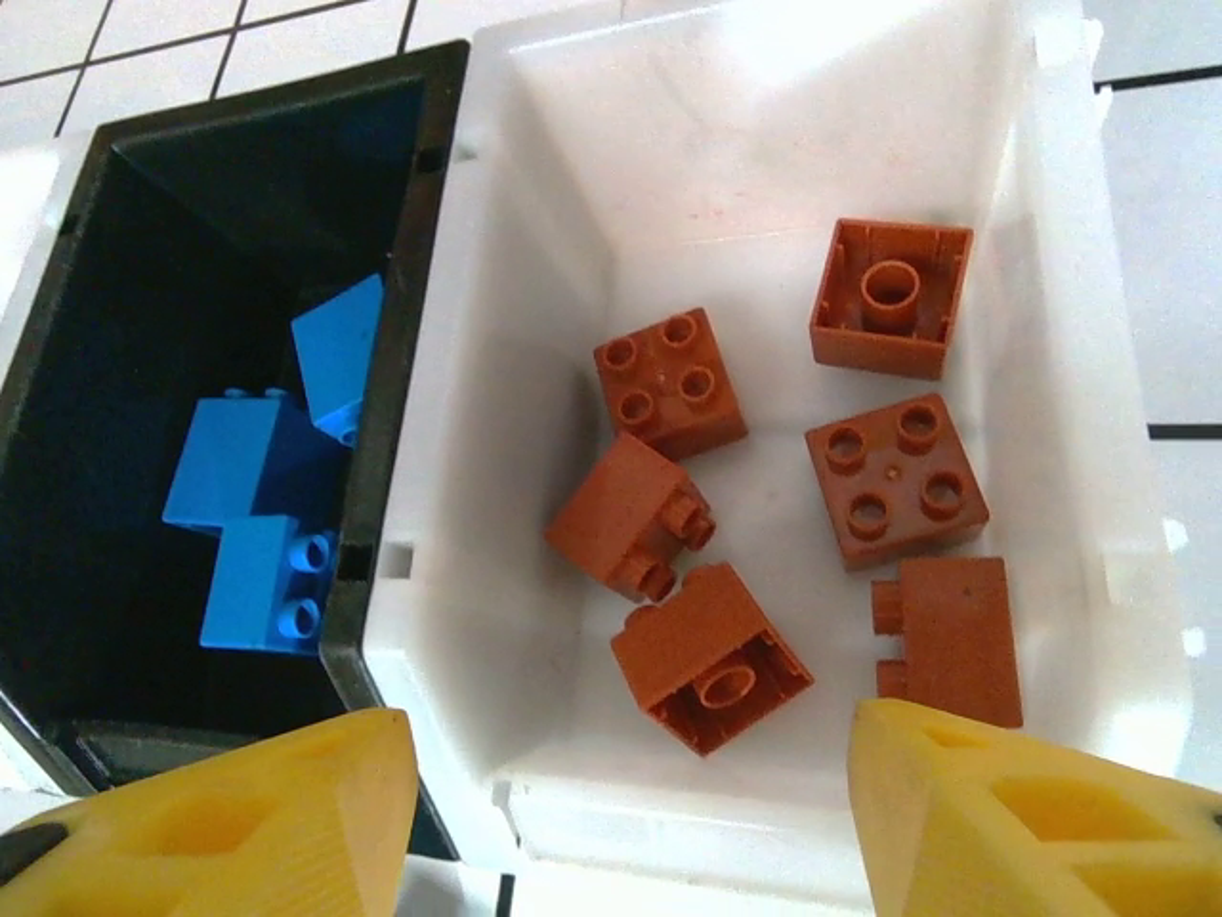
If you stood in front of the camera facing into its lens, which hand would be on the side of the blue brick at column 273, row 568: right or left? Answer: right
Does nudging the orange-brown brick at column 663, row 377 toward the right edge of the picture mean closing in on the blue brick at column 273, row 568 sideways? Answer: no
